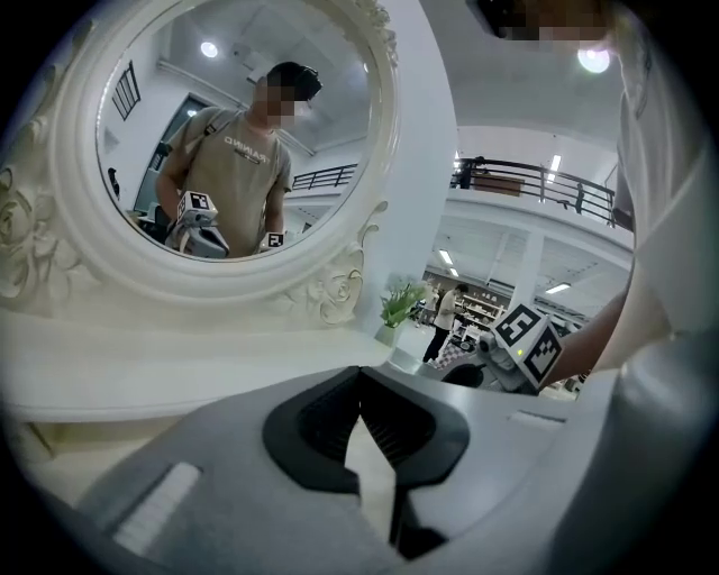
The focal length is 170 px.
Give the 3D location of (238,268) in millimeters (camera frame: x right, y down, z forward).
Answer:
(-155, -20, 193)

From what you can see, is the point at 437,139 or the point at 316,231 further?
the point at 437,139

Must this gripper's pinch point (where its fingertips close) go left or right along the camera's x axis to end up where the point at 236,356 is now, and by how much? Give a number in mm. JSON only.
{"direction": "left", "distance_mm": 163}

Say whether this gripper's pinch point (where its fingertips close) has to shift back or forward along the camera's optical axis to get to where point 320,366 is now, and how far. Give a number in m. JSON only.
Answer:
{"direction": "forward", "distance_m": 0.121}

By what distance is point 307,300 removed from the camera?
1.016ft

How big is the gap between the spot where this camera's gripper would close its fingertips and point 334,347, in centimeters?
21.4

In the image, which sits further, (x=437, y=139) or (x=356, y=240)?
(x=437, y=139)

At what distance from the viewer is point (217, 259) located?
0.596ft

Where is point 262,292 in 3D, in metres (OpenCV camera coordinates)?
(-0.137, 0.011, 0.223)

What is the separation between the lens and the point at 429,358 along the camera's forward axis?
3.113 meters

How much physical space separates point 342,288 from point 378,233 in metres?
0.166

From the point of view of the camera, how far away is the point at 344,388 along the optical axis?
8.5 cm

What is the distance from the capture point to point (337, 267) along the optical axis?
34.1 cm

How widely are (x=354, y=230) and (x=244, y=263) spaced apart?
0.683 ft

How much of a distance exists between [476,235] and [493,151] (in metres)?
1.986

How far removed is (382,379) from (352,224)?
28.9 cm

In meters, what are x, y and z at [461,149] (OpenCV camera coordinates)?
(2.347, -3.087, 2.907)

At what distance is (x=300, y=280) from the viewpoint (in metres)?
0.271

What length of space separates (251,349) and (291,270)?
0.429 feet

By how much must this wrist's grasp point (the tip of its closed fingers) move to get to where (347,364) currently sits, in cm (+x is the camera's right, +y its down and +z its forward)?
(-2.6, 7.8, 15.3)

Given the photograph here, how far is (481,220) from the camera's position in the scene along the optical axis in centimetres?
236.5

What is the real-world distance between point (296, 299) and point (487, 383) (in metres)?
0.316

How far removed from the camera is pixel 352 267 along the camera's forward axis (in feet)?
1.242

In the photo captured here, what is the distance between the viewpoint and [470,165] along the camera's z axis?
8.755 feet

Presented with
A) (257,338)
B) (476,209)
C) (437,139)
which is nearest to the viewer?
(257,338)

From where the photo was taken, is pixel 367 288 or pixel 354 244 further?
pixel 367 288

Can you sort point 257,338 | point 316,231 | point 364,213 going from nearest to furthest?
point 257,338, point 316,231, point 364,213
